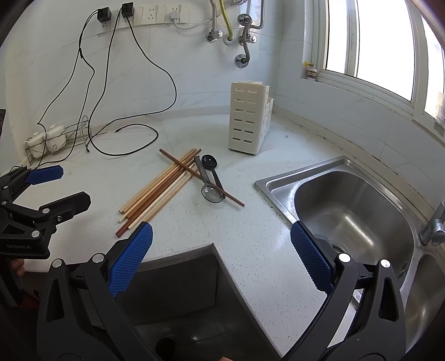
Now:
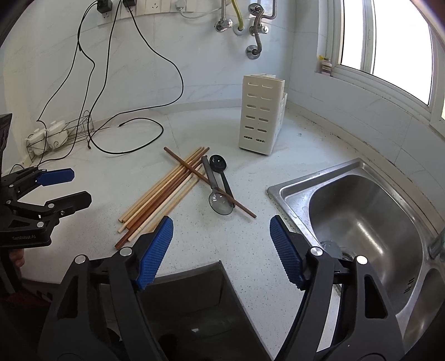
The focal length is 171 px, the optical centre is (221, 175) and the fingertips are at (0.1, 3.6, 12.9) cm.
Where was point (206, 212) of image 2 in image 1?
[199, 202]
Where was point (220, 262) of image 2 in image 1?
[213, 245]
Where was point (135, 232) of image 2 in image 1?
[135, 221]
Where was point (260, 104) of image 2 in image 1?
[246, 108]
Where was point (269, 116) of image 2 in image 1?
[255, 119]
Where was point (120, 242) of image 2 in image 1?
[121, 230]
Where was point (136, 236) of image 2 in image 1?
[134, 226]
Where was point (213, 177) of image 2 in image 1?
[205, 173]
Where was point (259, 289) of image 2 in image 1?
[249, 268]
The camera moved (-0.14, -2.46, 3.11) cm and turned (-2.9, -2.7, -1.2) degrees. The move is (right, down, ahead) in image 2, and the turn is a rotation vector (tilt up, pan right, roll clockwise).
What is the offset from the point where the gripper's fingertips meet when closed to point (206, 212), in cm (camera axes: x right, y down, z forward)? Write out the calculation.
Match in image 1: (199, 202)
Lens distortion: small
Corrected for the turn = (199, 202) rotated by (2.9, 2.7, 1.2) degrees = (207, 193)
Disparity in y = 193 - 212 = -19 px
Pixels from centre = 193 - 175 = 18 px
Depth = (focal length * move down - pixels from centre * move ahead) / disparity = (171 * (-2.46) - 18 * 3.11) / (-19) = (-420.66 - 55.98) / (-19) = -476.64 / (-19) = 25.1 cm
Right of the camera = (x - centre x) * depth / focal length = (206 - 221) * 25.1 / 171 = -2.2 cm
Down from the camera = (y - centre y) * depth / focal length = (212 - 175) * 25.1 / 171 = 5.4 cm
Offset = (right, down, depth) - fingertips = (-2.2, 5.4, 25.1) - (0.1, 3.6, 12.9) = (-2.3, 1.8, 12.2) cm
If I closed now, would that point be between the fingertips? no
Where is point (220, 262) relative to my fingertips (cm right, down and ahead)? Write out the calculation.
Match in image 1: (213, 245)
Lens distortion: too large to triangulate
Estimated depth ≈ 18.7 cm
Right of the camera ≈ -0.1 cm
Down from the camera ≈ 10.4 cm
Offset = (right, down, depth) - fingertips = (-0.1, 10.4, 18.7) - (0.1, 3.6, 12.9) = (-0.2, 6.8, 5.8) cm
If I closed now, would that point be between the fingertips? no
